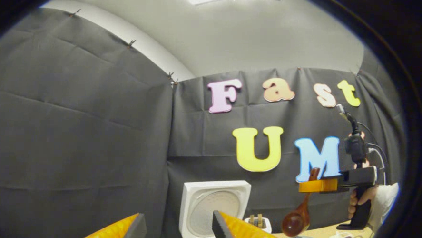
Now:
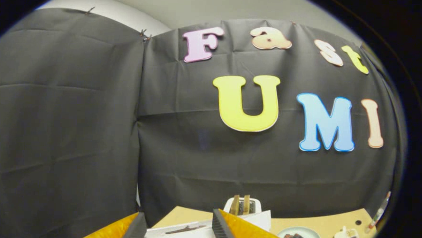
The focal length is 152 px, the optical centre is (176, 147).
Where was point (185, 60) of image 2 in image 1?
[210, 111]
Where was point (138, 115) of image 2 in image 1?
[169, 155]
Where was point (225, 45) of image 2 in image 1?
[242, 98]
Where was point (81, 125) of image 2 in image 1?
[126, 159]
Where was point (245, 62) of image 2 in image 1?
[257, 114]
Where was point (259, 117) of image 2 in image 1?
[266, 160]
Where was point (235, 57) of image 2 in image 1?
[250, 110]
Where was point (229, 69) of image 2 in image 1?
[244, 121]
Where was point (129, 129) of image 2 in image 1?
[162, 167]
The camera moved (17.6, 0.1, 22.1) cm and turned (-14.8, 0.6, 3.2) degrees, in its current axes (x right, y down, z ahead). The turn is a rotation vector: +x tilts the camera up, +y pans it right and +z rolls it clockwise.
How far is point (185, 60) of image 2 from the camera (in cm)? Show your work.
Match in image 1: (210, 111)
Lens distortion: too large to triangulate
Estimated depth ~ 84.6 cm
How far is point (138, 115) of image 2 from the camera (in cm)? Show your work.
Match in image 1: (169, 155)
Lens distortion: too large to triangulate
Estimated depth ~ 102.6 cm
